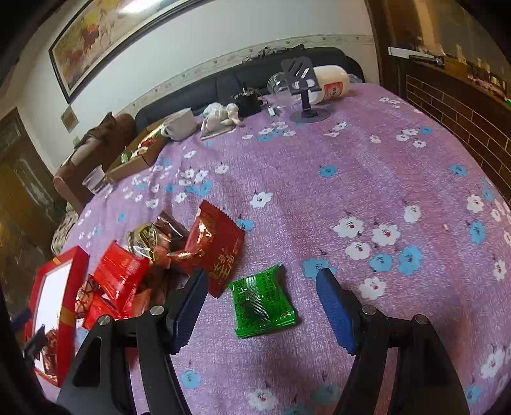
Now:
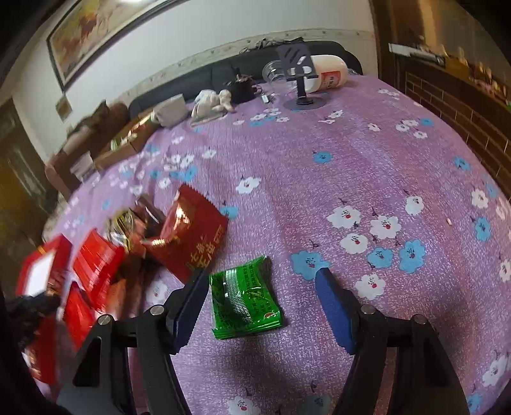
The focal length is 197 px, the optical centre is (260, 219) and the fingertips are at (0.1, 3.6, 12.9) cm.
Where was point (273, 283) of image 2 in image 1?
[287, 287]
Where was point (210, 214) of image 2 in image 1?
[229, 227]
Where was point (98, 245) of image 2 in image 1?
[122, 258]
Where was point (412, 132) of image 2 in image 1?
[412, 142]
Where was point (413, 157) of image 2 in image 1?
[412, 167]
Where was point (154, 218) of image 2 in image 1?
[178, 232]
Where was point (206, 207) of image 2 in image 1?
[224, 222]
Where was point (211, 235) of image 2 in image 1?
[230, 246]
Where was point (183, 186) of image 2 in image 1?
[204, 203]
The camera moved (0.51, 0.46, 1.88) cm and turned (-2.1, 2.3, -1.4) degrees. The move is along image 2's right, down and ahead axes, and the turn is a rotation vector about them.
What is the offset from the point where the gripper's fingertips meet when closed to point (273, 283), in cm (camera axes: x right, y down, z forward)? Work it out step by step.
Match in image 1: (287, 287)
Lens distortion: small
Corrected for the turn = (287, 287) rotated by (2.1, -2.3, 1.4) degrees = (277, 279)
Parallax in x = 277 − 273 = 4 px, too small to triangulate
Estimated depth ≈ 12.5 cm
Right of the camera = (x − centre x) × depth ÷ focal length = (273 − 260) × 12.5 ÷ 197 = 0.8 cm
Down from the camera = (y − centre y) × depth ÷ focal length = (283 − 219) × 12.5 ÷ 197 = 4.1 cm
Offset = (right, down, depth) − fingertips = (0.8, 4.1, 12.5) − (0.1, 3.6, 12.9) = (0.7, 0.5, -0.4) cm
Between the fingers? yes
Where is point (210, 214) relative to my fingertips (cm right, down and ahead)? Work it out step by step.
Match in image 1: (229, 227)
Lens distortion: small
Corrected for the turn = (229, 227) rotated by (2.1, -2.3, 1.4) degrees = (221, 219)
Parallax in x = 221 − 210 = 11 px
Pixels from centre = 221 − 260 = -39 px
Depth = (focal length × move right − pixels from centre × move ahead) ÷ parallax = (197 × 0.51 − (-39) × 1.88) ÷ 11 = (100.47 − (-73.32)) ÷ 11 = 173.79 ÷ 11 = 15.8 cm
Right of the camera = (x − centre x) × depth ÷ focal length = (210 − 260) × 15.8 ÷ 197 = -4.0 cm
Down from the camera = (y − centre y) × depth ÷ focal length = (214 − 219) × 15.8 ÷ 197 = -0.4 cm
Offset = (right, down, depth) − fingertips = (-4.0, -0.4, 15.8) − (0.1, 3.6, 12.9) = (-4.1, -4.0, 2.9) cm
Between the fingers? no
